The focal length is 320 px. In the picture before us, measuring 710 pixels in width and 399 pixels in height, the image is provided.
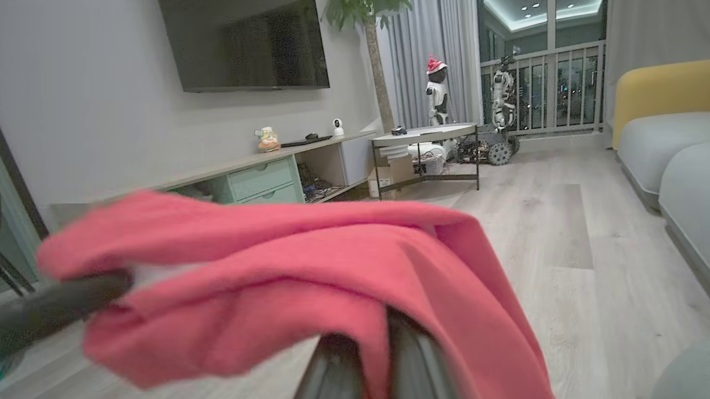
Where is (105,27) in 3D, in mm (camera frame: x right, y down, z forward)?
(-1086, -753, 1484)

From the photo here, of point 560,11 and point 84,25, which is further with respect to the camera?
point 560,11

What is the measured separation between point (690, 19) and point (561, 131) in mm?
1307

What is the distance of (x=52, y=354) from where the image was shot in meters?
1.250

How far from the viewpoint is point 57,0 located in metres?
1.346

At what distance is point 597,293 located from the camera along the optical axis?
96.9 centimetres

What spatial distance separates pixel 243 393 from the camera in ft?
2.831

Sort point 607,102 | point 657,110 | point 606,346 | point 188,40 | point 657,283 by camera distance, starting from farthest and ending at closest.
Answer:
point 607,102 → point 657,110 → point 188,40 → point 657,283 → point 606,346

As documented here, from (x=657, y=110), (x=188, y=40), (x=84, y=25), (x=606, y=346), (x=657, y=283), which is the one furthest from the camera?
(x=657, y=110)

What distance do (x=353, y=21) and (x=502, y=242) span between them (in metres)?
2.448

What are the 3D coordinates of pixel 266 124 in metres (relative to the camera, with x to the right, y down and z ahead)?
(-0.576, -0.488, 2.202)

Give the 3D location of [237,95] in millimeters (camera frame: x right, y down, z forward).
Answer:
(-701, -620, 2029)

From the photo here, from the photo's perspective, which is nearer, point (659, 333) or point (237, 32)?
point (659, 333)

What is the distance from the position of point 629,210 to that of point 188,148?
2258mm

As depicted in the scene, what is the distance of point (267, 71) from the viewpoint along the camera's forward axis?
2.116 metres

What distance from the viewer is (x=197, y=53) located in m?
1.745

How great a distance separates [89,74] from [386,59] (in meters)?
2.604

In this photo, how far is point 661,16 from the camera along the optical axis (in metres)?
2.463

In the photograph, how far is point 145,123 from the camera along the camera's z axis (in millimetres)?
1616

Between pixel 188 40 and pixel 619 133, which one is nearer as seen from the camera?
pixel 188 40

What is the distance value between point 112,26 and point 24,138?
0.607m

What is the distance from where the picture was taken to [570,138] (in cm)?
315.1

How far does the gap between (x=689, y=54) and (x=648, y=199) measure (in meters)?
1.934
